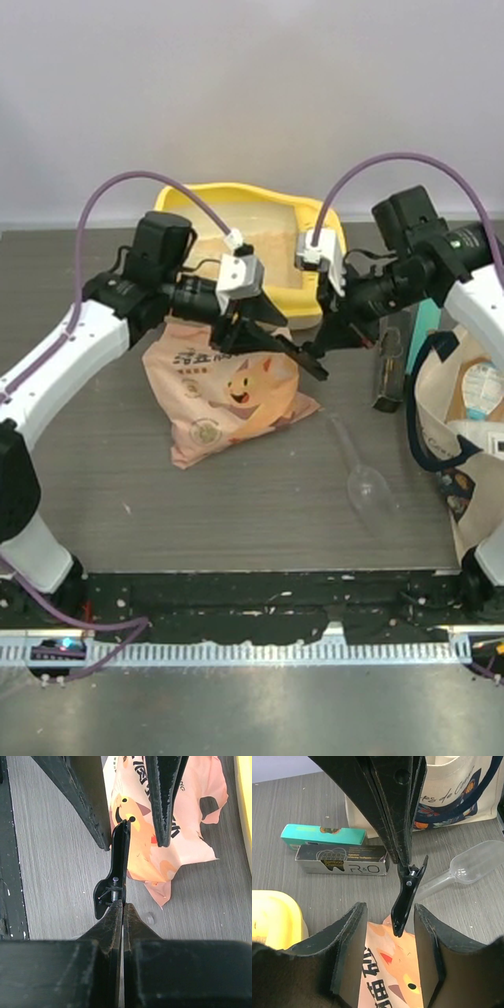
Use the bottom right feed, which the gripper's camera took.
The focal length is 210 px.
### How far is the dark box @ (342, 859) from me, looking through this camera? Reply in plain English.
0.413 meters or so.

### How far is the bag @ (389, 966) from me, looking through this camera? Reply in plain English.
0.226 meters or so.

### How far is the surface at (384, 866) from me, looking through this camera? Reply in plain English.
0.407 meters or so.

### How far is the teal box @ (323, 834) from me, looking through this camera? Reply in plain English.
0.448 meters or so.

